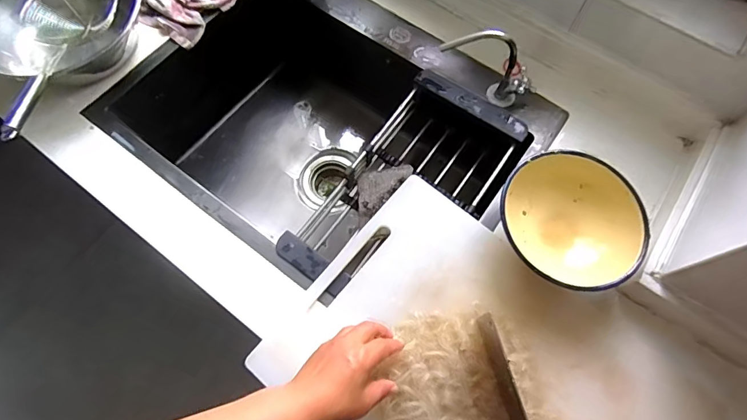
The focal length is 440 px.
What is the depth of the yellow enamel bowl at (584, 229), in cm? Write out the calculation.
Edges: (500, 220), (648, 220)
Physical span ≈ 18.1 cm
Span in pixels = 648 - 500 = 148 px
Depth = focal length · physical span / span in pixels = 440 · 18.1 / 148 = 53.8 cm
